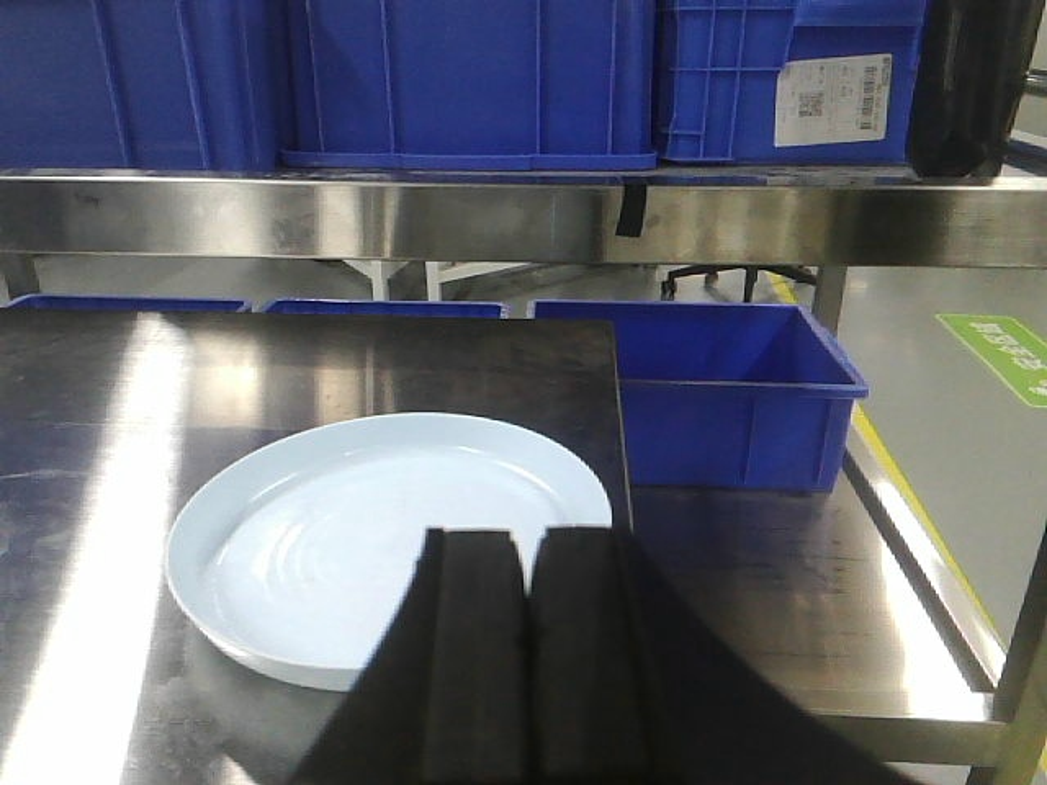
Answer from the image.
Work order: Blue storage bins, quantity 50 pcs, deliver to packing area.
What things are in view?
A pale plate on a dark shiny table, several blue bins, a metal shelf, a white label, a green floor sign, a wheeled chair base and black gripper jaws are in view.

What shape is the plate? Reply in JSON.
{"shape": "round"}

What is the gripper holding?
The gripper doesn't appear to be holding anything; its black jaws are in front of a plate.

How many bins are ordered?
50 pcs

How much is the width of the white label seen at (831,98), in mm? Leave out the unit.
100

